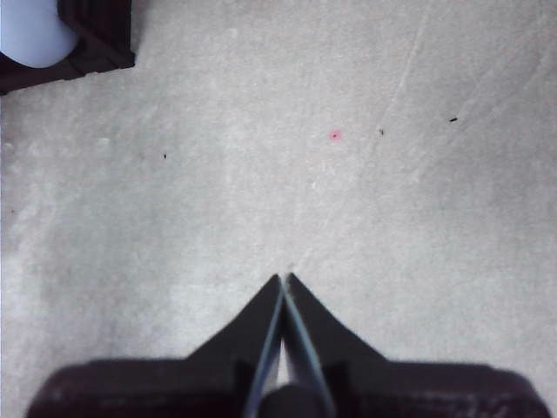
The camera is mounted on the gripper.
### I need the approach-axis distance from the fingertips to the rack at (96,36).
0.263 meters in the pointing direction.

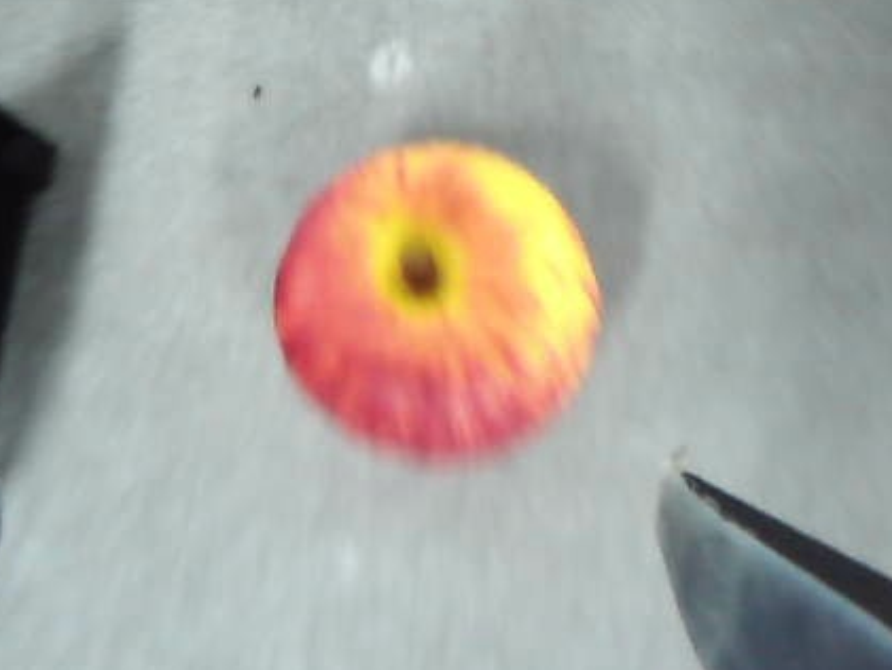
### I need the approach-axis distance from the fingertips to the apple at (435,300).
0.074 meters in the pointing direction.

